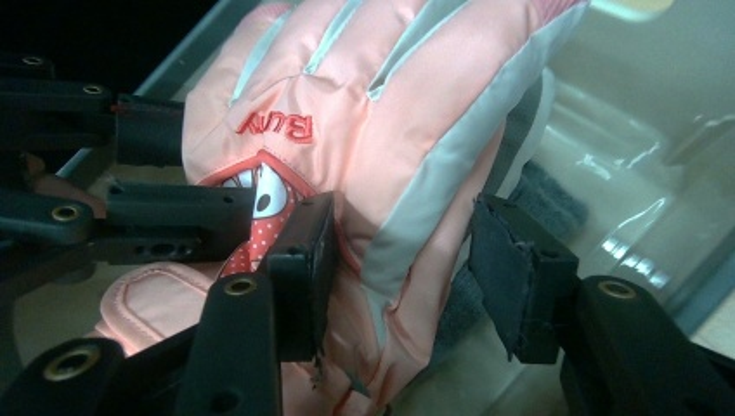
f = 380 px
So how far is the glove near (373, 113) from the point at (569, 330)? About 6 centimeters.
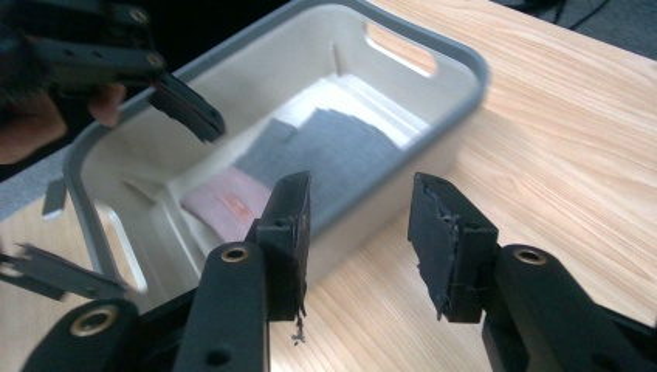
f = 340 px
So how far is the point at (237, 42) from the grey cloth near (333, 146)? About 12 centimeters.
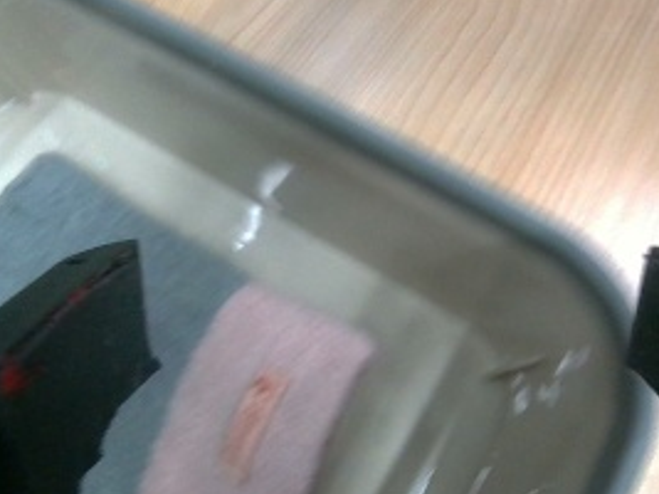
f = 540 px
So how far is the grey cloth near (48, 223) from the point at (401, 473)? About 16 centimeters.
